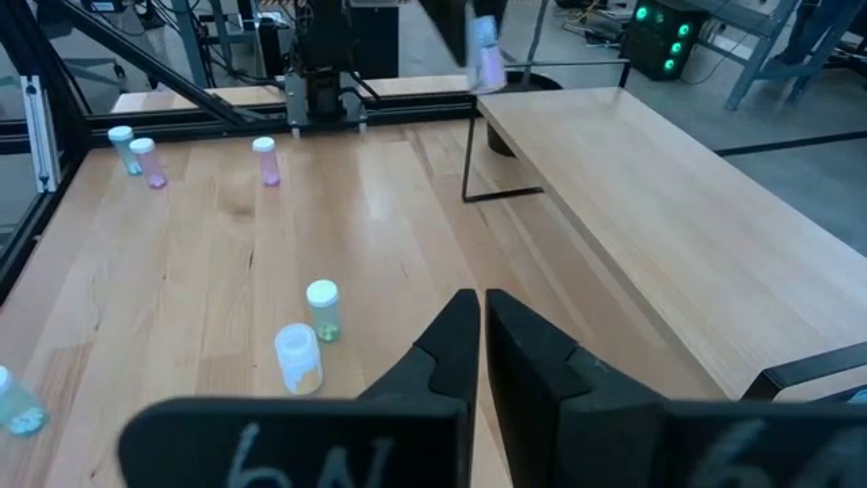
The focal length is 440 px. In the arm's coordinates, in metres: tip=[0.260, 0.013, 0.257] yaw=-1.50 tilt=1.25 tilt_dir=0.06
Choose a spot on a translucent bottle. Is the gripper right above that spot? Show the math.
Translucent bottle: at (323, 296)
Spot straight below the gripper: below the image
Gap right in the image: about -0.101 m
Gap up in the image: about 0.195 m
Image right, in the arm's axes = (cos(yaw), sin(yaw)) = (cos(-1.50), sin(-1.50)) = (0.071, -0.997)
Image up, in the arm's axes = (-sin(yaw), cos(yaw)) = (0.997, 0.071)
Move = gap right * image right + gap up * image up = -0.101 * (0.071, -0.997) + 0.195 * (0.997, 0.071) = (0.187, 0.115) m
New position = tip + move = (0.260, 0.013) + (0.187, 0.115) = (0.447, 0.128) m
Length of the move = sqrt(0.187^2 + 0.115^2) = 0.220 m
Lined up (within 0.02 m)? 0.220 >= 0.02, so no
